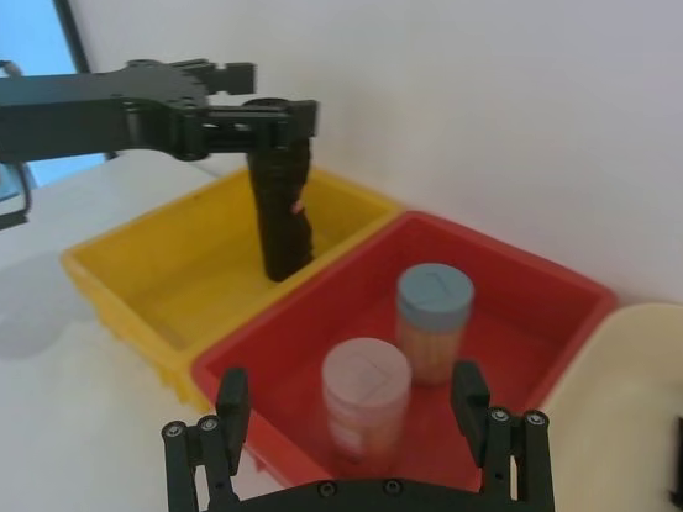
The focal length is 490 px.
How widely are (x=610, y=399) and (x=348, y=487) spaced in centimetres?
27.7

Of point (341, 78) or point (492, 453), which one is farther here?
point (341, 78)

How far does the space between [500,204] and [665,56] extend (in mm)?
142

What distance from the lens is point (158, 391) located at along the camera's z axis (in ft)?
1.139

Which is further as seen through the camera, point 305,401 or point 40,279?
point 40,279

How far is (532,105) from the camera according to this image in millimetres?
319

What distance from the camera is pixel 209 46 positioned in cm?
52.7

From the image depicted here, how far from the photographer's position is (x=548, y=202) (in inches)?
13.58

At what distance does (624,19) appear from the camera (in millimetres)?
260

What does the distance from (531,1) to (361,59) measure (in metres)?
0.150

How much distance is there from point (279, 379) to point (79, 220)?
0.353 metres

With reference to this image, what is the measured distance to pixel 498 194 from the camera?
37.2 cm

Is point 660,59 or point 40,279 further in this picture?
point 40,279

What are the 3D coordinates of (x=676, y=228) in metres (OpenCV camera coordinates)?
(0.198, -0.016, 0.293)

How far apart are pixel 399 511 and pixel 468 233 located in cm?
31.0

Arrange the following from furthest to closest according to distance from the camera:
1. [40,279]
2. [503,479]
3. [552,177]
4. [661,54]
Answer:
1. [40,279]
2. [552,177]
3. [661,54]
4. [503,479]

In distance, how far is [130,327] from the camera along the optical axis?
32.6 cm

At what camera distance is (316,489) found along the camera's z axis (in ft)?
0.357

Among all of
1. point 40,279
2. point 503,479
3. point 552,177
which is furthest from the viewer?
point 40,279

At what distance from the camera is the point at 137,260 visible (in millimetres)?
423

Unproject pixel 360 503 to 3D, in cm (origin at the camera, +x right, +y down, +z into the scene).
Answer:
(0.4, 5.5, 10.6)

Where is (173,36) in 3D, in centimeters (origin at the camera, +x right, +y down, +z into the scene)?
(-19.6, -25.7, 56.4)

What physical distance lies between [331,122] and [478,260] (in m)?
0.191
